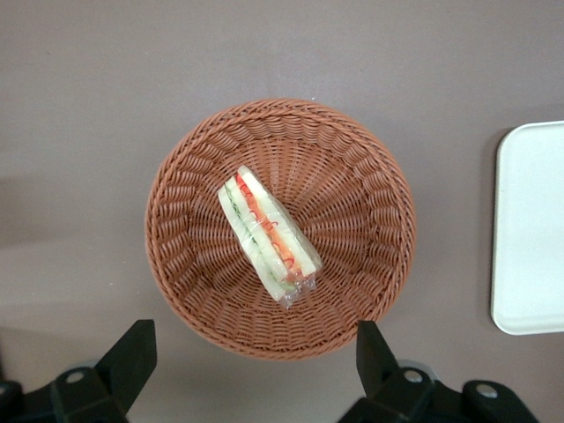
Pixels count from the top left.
Give the depth of point <470, 371> relative to the camera. Answer in a sentence. Relative to the camera, point <470, 371> sits at a depth of 0.462 meters.
I'd like the distance from the camera to point <249, 228>. Answer in a sentence. From the viewpoint of this photo, point <249, 228> is 0.338 meters away.
I'd like the distance from the camera to point <208, 58>. Answer in a sentence. Point <208, 58> lies at roughly 0.383 meters from the camera.
